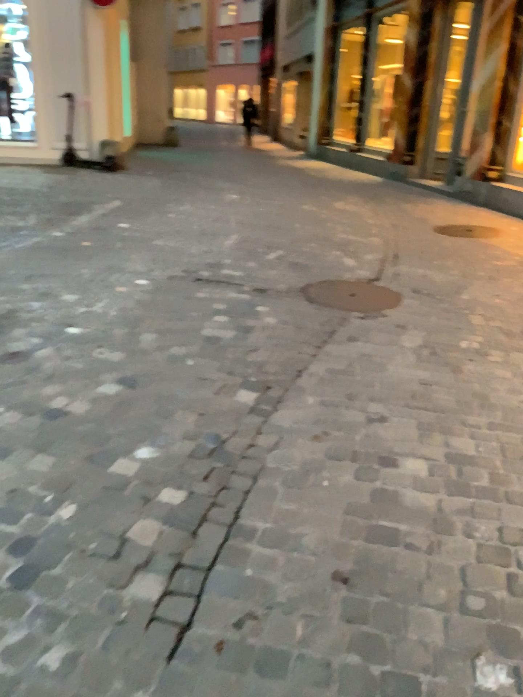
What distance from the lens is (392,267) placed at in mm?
4992

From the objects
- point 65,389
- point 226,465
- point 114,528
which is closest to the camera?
point 114,528

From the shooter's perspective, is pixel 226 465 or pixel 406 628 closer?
pixel 406 628

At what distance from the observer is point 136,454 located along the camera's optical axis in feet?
7.24

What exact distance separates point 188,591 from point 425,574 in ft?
2.24

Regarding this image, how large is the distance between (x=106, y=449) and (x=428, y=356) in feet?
6.04

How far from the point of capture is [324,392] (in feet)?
9.13

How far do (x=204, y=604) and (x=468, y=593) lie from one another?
0.73 m

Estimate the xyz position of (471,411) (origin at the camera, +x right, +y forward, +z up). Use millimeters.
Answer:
(952, 2625, -317)

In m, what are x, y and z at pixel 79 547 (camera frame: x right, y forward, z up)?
(-0.54, 1.74, -0.62)

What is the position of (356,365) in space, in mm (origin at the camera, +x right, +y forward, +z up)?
(513, 3092, -128)

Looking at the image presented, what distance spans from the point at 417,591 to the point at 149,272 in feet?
11.1

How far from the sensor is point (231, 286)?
4289 millimetres

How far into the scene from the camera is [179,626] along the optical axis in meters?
1.51

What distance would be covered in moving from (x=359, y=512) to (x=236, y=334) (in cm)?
164

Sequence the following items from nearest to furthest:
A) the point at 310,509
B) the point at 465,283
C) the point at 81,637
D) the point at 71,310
the point at 81,637
the point at 310,509
the point at 71,310
the point at 465,283

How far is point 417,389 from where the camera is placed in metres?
2.83

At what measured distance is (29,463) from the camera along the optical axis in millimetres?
2119

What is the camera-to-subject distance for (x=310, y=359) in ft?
10.3

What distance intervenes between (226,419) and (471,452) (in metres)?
1.01

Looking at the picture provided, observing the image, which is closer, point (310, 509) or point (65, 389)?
point (310, 509)

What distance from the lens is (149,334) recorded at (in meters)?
3.31
